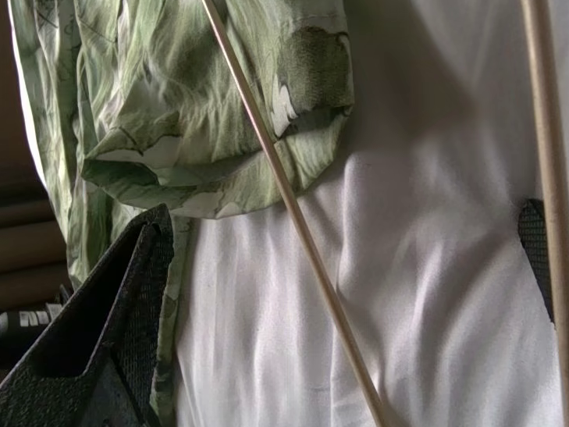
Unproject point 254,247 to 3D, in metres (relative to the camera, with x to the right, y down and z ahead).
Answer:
(-0.013, 0.015, 0.217)

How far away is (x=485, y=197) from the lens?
4.17 inches

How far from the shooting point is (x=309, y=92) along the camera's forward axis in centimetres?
12.4

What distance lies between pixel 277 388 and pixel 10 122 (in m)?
1.50

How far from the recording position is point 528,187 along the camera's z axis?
0.323ft

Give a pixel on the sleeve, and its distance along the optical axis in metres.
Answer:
(161, 74), 0.241 metres

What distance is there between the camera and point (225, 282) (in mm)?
247

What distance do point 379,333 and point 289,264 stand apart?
0.05 metres

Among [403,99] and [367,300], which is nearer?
[403,99]

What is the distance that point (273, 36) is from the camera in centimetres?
14.3

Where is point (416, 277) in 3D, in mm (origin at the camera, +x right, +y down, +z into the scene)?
(34, 17, 128)

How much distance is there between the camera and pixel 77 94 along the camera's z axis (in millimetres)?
449

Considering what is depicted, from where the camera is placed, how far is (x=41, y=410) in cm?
6.8

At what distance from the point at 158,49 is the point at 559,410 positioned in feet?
0.72

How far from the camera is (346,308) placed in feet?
0.52

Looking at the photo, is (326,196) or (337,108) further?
(326,196)

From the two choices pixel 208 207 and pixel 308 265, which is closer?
pixel 308 265

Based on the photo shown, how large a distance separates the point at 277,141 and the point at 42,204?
59.08 inches
